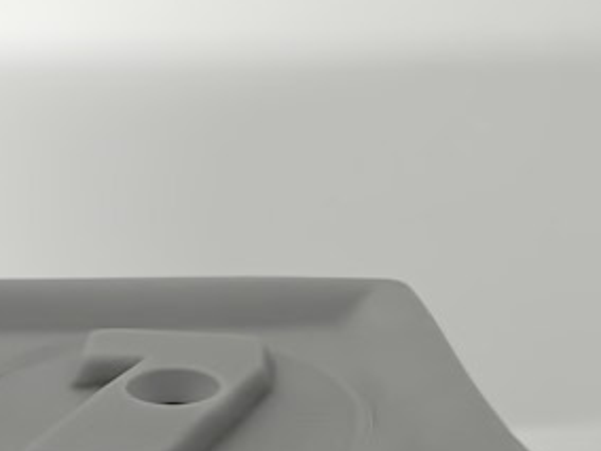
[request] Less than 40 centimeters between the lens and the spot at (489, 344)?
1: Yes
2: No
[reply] 1
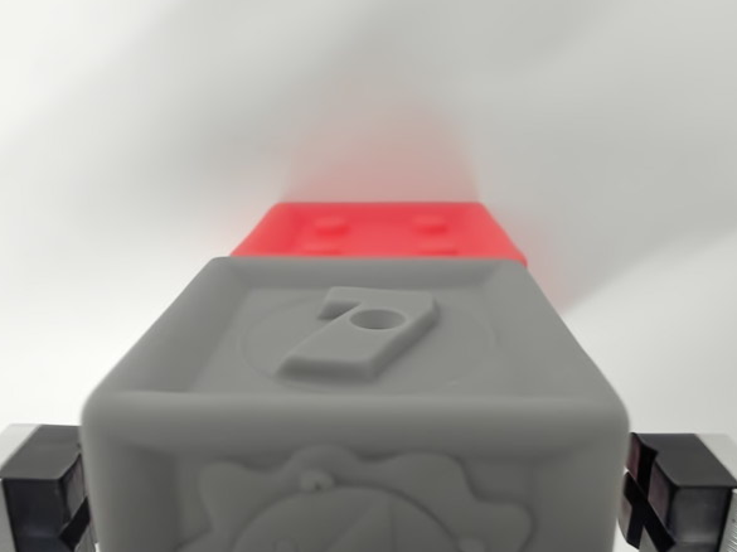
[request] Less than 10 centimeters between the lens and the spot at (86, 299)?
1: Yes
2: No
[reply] 2
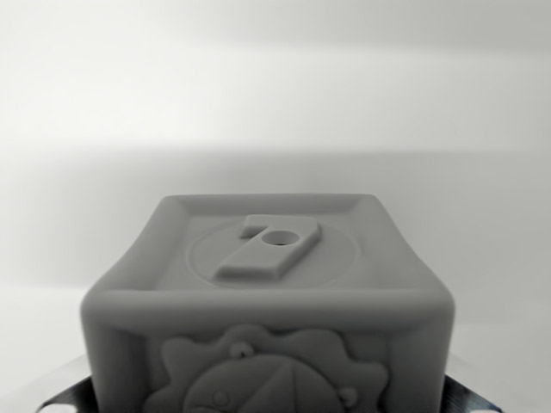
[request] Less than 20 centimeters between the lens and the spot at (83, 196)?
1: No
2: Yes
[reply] 2
